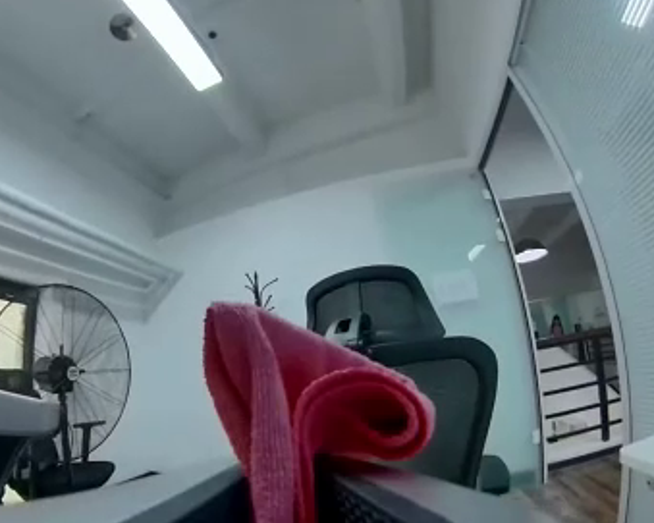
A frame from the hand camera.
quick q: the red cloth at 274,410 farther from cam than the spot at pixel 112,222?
No.
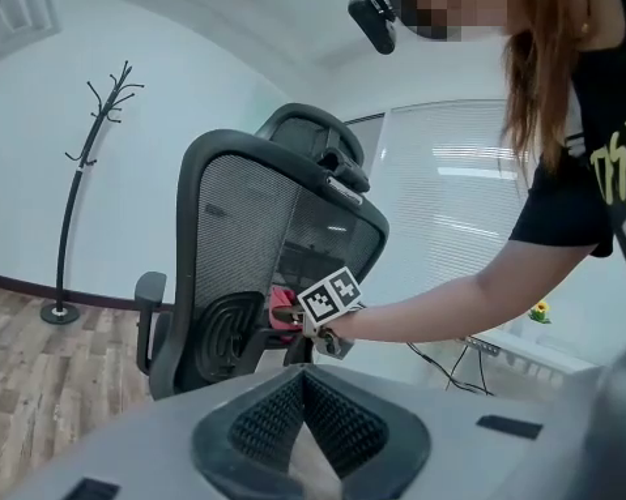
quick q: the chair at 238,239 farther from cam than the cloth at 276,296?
No.
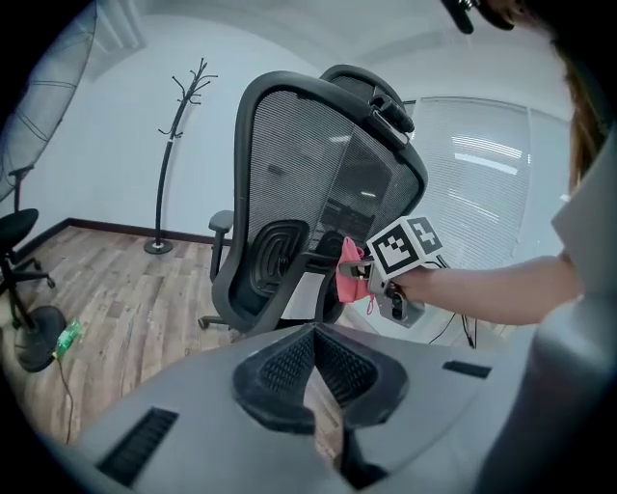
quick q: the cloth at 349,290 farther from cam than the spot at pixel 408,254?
Yes.
